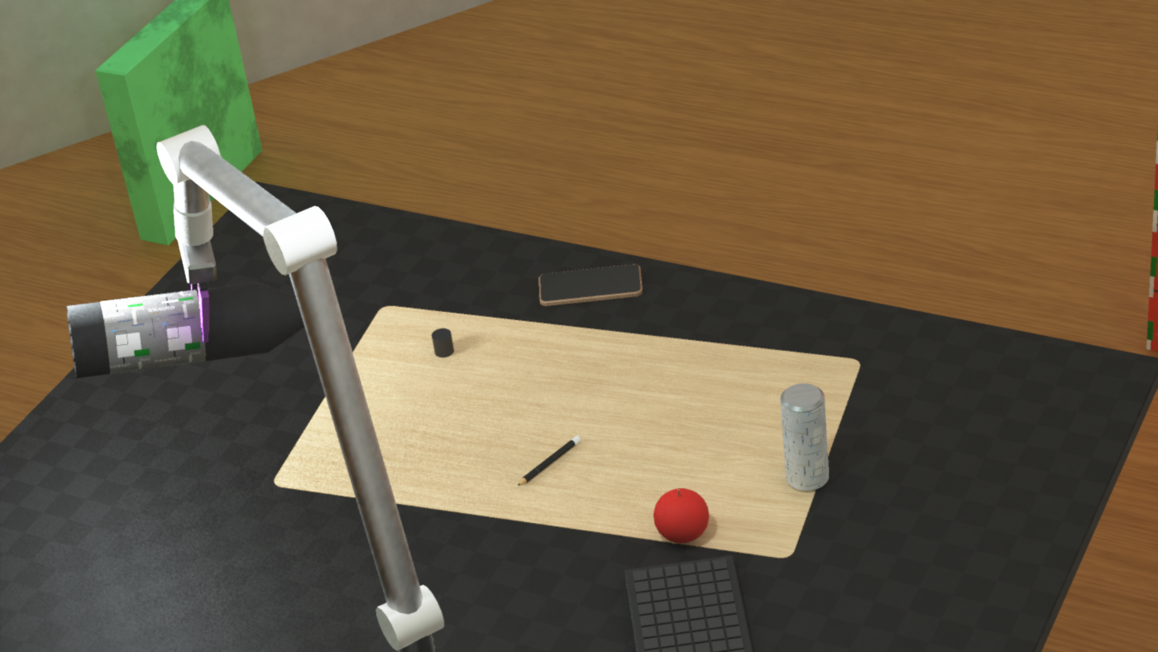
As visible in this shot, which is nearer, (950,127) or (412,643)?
(412,643)

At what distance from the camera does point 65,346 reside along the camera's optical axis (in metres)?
4.623

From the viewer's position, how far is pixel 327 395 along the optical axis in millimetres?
2424

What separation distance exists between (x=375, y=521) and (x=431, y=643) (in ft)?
0.586

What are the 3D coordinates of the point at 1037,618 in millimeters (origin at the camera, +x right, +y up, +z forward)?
(521, -332, 2671)

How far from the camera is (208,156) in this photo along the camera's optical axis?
2619 mm

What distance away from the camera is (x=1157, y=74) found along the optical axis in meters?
4.982

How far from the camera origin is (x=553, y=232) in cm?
475.7

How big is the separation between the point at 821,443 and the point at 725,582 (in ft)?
0.720

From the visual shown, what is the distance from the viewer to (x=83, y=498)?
9.905ft

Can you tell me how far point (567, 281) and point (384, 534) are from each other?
847mm

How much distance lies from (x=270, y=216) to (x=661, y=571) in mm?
689

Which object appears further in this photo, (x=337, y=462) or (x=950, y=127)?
(x=950, y=127)

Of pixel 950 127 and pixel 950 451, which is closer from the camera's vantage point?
pixel 950 451

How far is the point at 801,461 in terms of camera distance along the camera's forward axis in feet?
9.344

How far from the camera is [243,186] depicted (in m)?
2.492

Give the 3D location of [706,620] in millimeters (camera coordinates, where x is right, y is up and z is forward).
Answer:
(147, -339, 2704)
